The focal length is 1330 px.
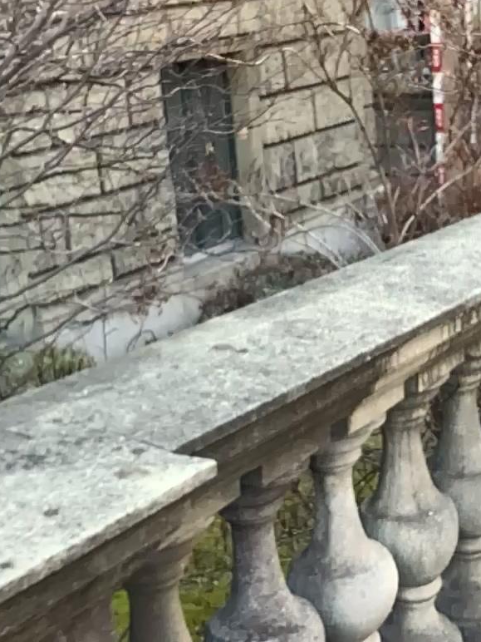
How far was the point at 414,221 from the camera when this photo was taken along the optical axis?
4.11m

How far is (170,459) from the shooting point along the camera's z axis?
165 cm

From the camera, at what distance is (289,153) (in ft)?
10.3

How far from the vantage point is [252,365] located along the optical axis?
197 centimetres

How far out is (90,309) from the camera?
97.0 inches

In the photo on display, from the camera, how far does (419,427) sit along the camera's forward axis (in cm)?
265

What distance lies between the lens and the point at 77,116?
2.31m

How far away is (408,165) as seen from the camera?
4.19m

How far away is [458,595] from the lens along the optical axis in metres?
2.76

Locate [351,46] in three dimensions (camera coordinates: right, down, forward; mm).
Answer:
(281, -691, 3346)

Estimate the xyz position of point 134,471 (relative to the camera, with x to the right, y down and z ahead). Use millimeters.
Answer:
(-124, 177, 1591)

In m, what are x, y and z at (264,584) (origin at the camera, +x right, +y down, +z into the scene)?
(0.04, 0.42, 2.15)
